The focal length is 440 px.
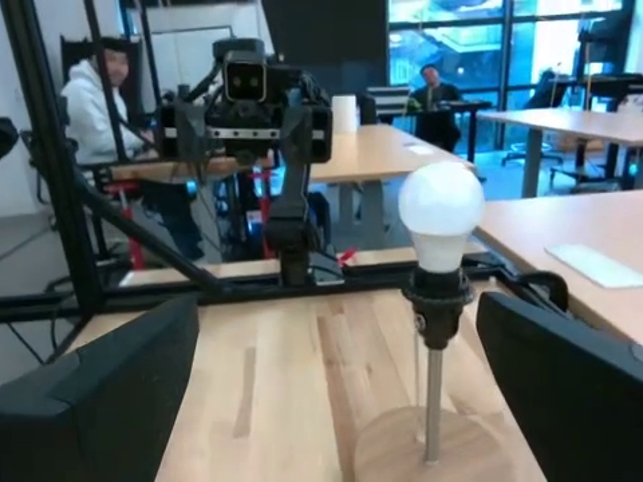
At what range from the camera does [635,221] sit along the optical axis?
3.502 ft

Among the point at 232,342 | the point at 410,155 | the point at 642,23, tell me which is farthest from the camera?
the point at 642,23

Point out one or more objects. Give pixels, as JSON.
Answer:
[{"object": "table", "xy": [181, 169]}]

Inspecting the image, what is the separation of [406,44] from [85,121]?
3168 mm

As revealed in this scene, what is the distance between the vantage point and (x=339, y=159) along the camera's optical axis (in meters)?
2.248

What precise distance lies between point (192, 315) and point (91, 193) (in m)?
0.682

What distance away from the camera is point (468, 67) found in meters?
4.436

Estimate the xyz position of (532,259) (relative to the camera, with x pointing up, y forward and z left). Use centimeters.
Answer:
(-3.6, 88.3, -41.9)

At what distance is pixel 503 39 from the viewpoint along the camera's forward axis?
4369mm

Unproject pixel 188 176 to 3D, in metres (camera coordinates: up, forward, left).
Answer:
(0.344, 2.309, 0.706)

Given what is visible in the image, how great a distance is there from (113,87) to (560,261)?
216.5cm

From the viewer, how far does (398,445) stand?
1.359 ft

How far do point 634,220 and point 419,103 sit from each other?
346.9 centimetres

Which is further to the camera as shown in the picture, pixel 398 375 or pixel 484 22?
pixel 484 22

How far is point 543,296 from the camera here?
714 mm

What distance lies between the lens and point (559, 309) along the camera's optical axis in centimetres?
68.5

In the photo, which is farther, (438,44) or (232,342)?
(438,44)

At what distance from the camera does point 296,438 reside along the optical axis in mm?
474
